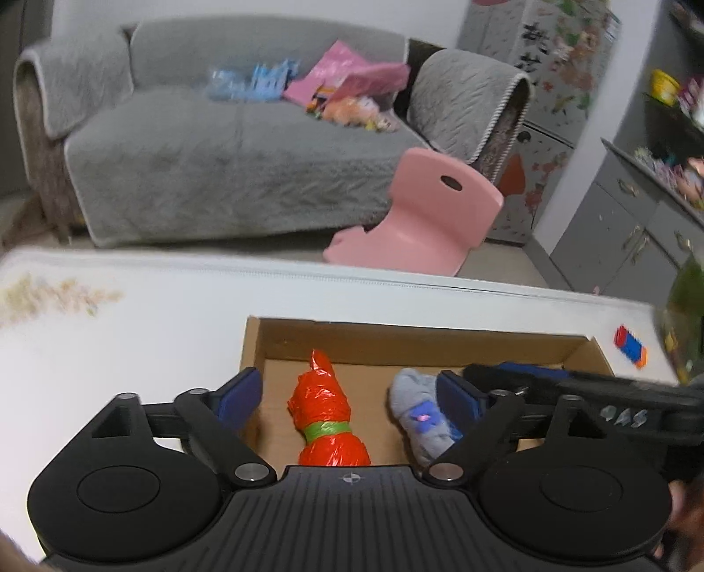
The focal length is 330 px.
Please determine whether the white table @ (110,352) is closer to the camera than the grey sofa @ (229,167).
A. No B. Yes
B. Yes
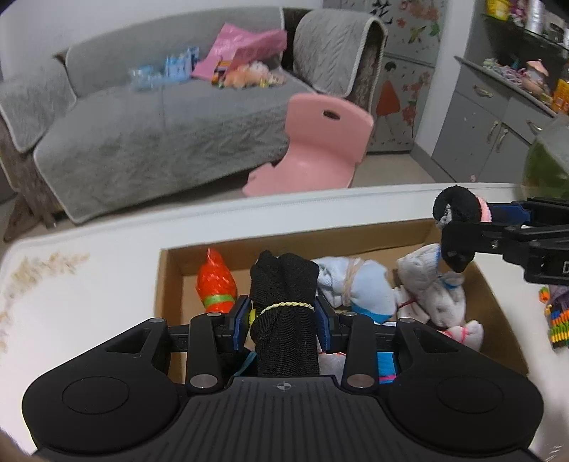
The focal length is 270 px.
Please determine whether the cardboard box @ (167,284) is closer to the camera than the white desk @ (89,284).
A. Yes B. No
A. Yes
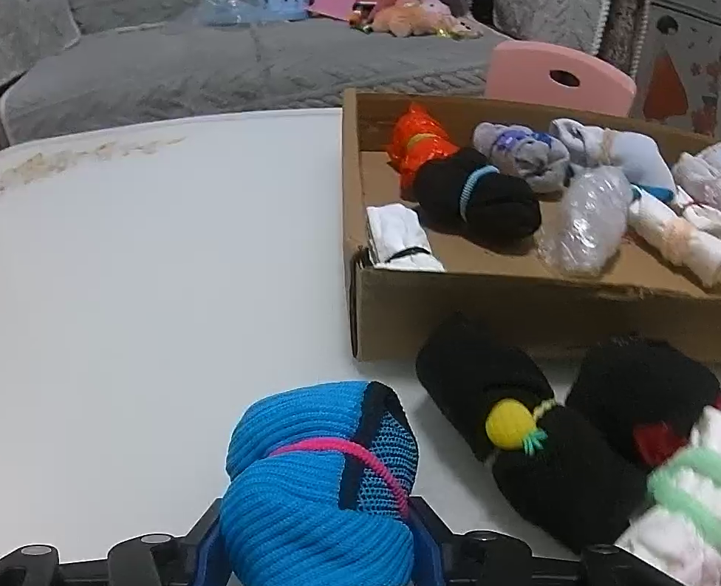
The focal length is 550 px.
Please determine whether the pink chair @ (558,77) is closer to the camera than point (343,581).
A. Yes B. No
B. No
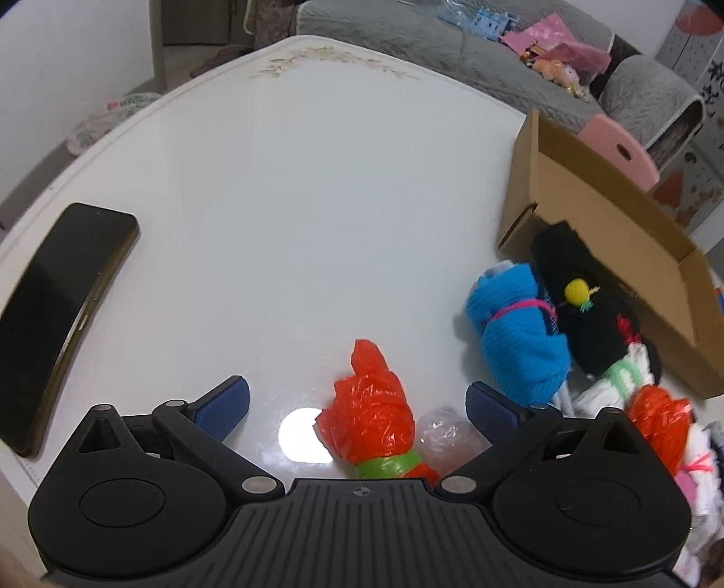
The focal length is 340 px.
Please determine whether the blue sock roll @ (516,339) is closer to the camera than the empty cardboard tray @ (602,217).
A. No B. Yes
B. Yes
